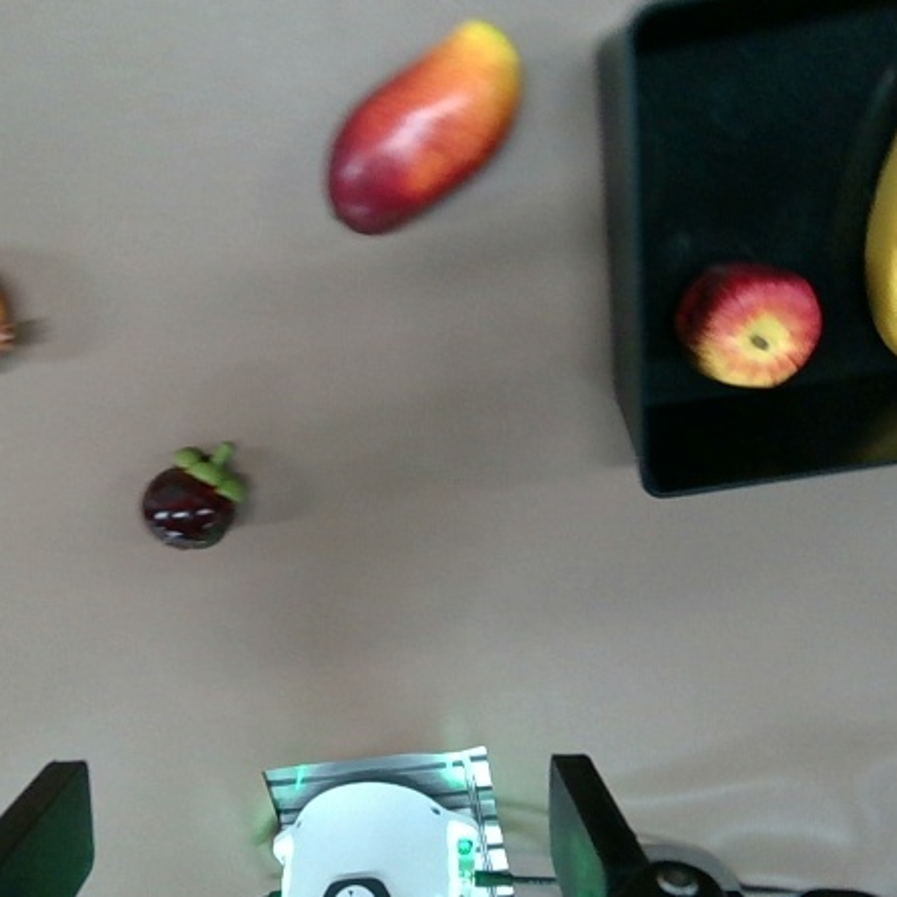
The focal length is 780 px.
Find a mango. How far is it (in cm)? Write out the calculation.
Position in the image: (423, 129)
Edge pixels: (330, 204), (519, 60)
Apparent size = sqrt((519 - 330)^2 + (204 - 60)^2) = 238 px
True size ≈ 11.7 cm
Depth = focal length * true size / apparent size = 780 * 11.7 / 238 = 38.3 cm
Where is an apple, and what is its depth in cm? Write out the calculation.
Position in the image: (753, 324)
Edge pixels: (749, 264), (749, 387)
Apparent size = 387 - 264 = 123 px
True size ≈ 6.7 cm
Depth = focal length * true size / apparent size = 780 * 6.7 / 123 = 42.5 cm
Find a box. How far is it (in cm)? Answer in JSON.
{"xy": [672, 190], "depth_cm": 44.5}
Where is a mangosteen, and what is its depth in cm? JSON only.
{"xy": [190, 505], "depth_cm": 49.8}
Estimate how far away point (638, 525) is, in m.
0.552
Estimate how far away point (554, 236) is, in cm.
45.9
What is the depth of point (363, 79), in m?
0.422
